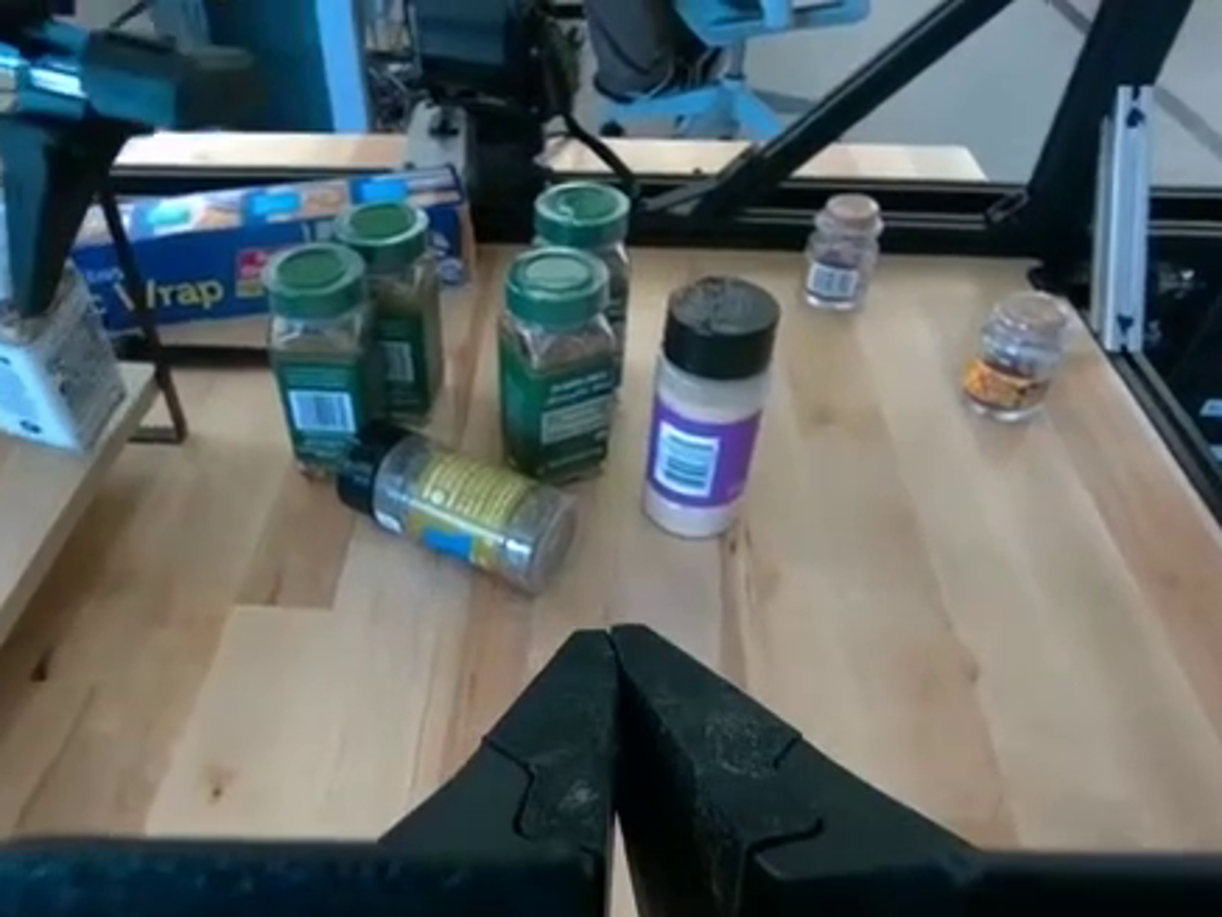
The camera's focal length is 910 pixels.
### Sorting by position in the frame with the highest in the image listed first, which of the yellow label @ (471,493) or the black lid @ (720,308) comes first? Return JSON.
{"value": "the black lid"}

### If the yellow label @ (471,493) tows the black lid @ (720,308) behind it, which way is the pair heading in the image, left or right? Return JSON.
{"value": "left"}

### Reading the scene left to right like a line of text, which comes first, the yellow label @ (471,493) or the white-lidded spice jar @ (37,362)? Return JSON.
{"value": "the white-lidded spice jar"}

